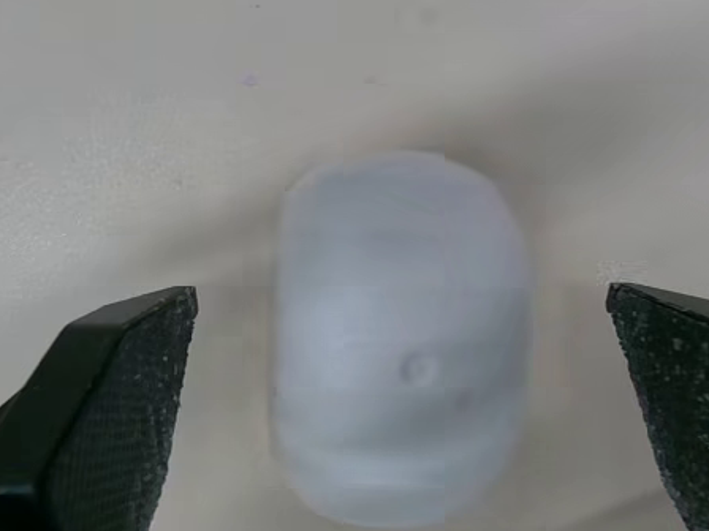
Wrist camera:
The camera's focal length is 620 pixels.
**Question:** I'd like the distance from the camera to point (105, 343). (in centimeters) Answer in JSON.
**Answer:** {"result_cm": 7.1}

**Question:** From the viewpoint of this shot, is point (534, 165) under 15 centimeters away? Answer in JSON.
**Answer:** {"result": true}

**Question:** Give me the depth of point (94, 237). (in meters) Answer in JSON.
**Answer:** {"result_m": 0.110}

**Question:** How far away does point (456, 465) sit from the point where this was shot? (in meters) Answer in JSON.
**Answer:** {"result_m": 0.089}

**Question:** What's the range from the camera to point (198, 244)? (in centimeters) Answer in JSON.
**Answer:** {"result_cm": 11.1}

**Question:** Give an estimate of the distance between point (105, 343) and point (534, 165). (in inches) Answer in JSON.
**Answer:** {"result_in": 3.1}

